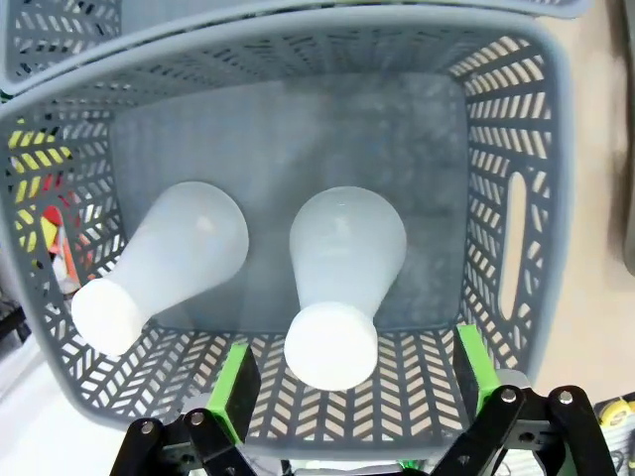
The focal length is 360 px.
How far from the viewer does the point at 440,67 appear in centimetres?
20.2

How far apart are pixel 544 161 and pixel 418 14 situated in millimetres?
83

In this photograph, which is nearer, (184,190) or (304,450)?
(304,450)

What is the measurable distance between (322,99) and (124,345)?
19.7 cm

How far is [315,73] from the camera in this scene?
22.6 centimetres

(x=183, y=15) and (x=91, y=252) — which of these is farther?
(x=91, y=252)

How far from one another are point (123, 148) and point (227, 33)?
192 millimetres

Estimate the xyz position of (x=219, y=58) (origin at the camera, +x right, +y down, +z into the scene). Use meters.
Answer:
(-0.047, -0.088, 0.150)

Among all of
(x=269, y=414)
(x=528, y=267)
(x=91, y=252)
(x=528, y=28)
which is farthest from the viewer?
(x=91, y=252)

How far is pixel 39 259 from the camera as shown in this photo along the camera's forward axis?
192mm

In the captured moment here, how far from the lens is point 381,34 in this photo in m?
0.131

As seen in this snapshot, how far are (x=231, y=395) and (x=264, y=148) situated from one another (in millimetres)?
188

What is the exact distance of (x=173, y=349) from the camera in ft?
0.926

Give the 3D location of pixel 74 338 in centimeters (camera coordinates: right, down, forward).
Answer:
(-18.5, 7.2, 22.2)

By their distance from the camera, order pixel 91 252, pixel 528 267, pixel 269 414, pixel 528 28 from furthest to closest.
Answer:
pixel 91 252 > pixel 269 414 > pixel 528 267 > pixel 528 28

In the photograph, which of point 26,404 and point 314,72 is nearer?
point 314,72

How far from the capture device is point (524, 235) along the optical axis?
160 millimetres

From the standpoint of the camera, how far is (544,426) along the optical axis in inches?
3.16

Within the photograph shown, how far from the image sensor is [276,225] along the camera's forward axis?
27.0cm

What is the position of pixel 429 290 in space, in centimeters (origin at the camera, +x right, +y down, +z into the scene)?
(8.7, 3.7, 27.7)

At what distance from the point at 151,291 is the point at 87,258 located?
110 mm

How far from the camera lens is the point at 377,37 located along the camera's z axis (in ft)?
0.444

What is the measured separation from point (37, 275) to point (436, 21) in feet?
0.879
